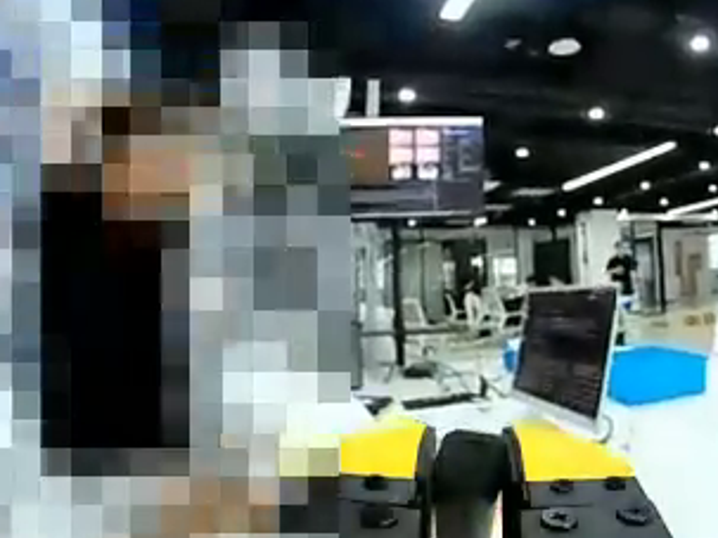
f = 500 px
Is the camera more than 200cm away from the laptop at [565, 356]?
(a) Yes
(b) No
b
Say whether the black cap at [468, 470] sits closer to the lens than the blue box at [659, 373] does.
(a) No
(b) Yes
b
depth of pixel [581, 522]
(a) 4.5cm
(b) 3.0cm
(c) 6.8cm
c
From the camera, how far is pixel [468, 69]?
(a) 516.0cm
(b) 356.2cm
b
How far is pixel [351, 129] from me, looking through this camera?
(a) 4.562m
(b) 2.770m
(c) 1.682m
c
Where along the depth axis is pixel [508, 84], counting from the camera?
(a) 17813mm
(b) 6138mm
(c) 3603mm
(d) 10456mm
c
